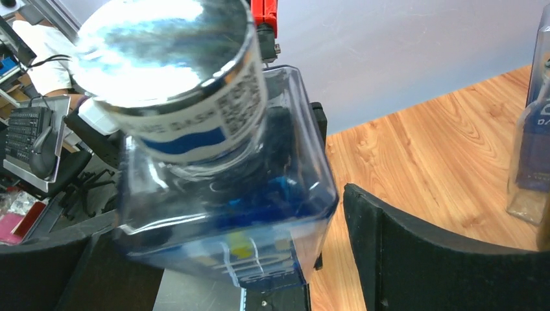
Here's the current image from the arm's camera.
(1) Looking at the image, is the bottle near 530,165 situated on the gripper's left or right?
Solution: right
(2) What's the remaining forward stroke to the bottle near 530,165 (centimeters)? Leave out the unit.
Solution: 15.8
